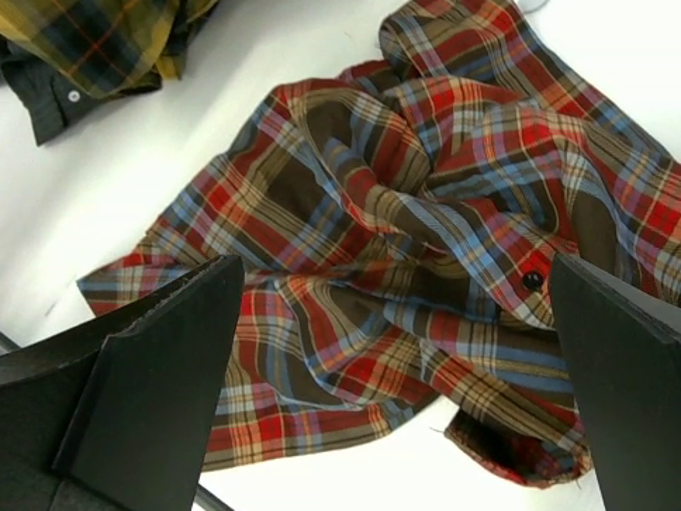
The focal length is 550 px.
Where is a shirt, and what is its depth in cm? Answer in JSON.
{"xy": [466, 220], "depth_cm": 34.5}
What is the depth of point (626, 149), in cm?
36.9
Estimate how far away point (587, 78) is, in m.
0.505
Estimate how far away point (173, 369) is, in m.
0.107
